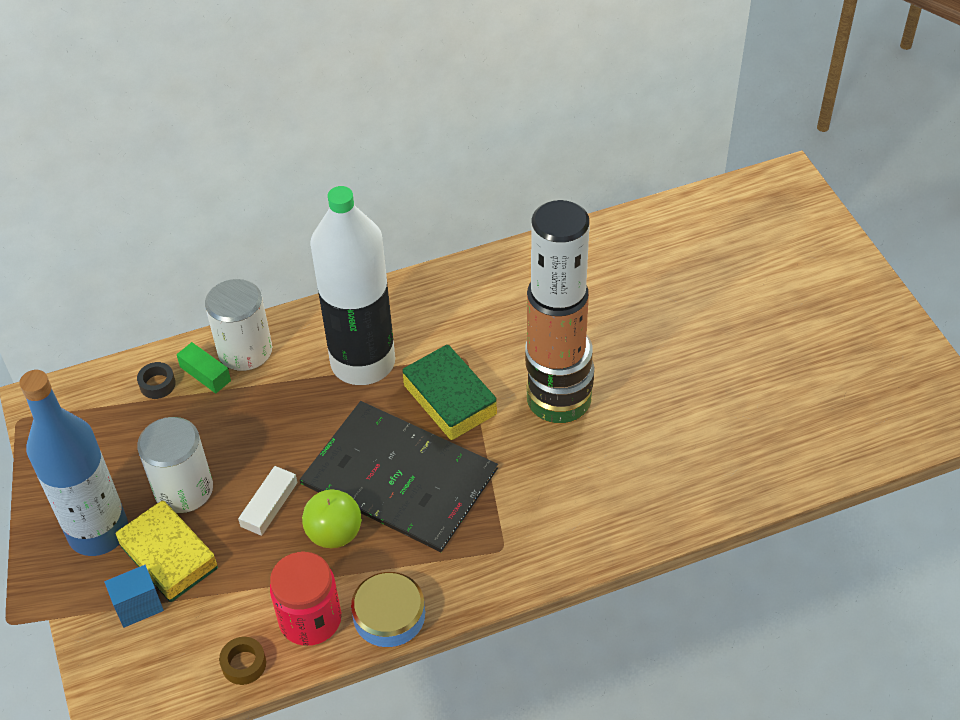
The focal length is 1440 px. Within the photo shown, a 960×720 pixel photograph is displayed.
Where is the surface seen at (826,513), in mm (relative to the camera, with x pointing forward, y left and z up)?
(1805, -433, -192)

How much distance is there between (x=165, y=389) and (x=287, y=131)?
16.84 inches

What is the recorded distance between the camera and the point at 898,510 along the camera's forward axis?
271.8 cm

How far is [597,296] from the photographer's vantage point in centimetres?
200.8

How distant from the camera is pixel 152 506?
1.807 meters

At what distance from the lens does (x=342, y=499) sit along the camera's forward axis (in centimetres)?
173.3

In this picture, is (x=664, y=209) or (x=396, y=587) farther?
(x=664, y=209)

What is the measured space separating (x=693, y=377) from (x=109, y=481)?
2.495 ft

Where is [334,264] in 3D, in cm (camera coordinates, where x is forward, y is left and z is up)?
(173.8, 17.5, 11.5)

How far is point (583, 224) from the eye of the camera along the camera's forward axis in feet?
5.346

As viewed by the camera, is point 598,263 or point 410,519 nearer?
point 410,519

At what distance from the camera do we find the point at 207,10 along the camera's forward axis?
1.875 metres

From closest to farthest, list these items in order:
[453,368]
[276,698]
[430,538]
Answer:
1. [276,698]
2. [430,538]
3. [453,368]

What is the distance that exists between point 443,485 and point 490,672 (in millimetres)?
825

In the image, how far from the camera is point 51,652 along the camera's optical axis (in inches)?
101.27

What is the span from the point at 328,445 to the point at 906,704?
121.6cm

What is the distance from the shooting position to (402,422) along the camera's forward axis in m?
1.868
